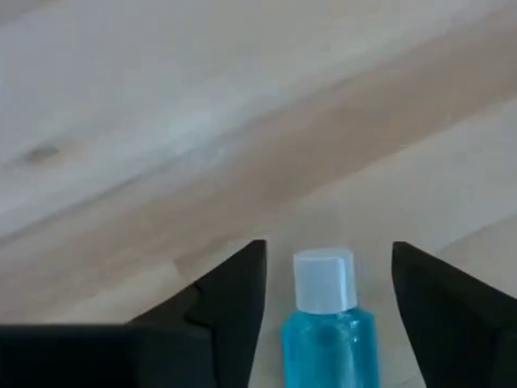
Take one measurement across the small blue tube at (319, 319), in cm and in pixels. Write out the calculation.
True span ≈ 3.3 cm
Edge pixels: (283, 322), (372, 316)
Span in pixels = √((372 - 283)² + (322 - 316)²) = 89 px
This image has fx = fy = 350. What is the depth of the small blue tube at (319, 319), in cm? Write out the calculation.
Depth = focal length × true span / span in pixels = 350 × 3.3 / 89 = 13.0 cm
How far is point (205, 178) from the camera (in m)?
0.139
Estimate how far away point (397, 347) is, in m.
0.143
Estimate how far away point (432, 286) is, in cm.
7.8
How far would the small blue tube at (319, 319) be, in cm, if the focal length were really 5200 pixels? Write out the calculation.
Depth = focal length × true span / span in pixels = 5200 × 3.3 / 89 = 192.8 cm
